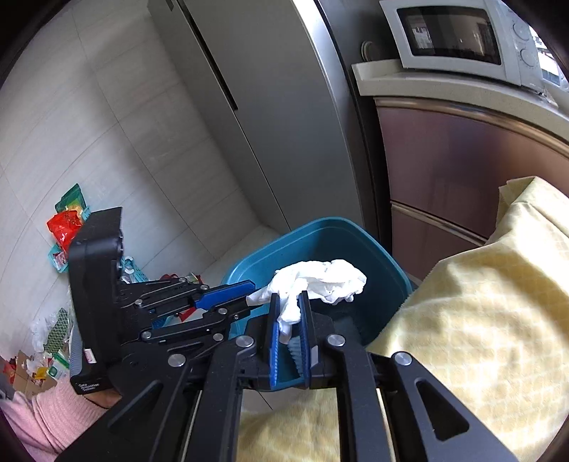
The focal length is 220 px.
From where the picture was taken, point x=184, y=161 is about 110.0 cm away.
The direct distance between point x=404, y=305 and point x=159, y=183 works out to 129.2 cm.
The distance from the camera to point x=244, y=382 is 6.4 cm.
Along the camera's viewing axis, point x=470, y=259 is 12.4 cm out.
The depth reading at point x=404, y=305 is 15.1 cm.
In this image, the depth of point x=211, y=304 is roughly 17.7 cm.
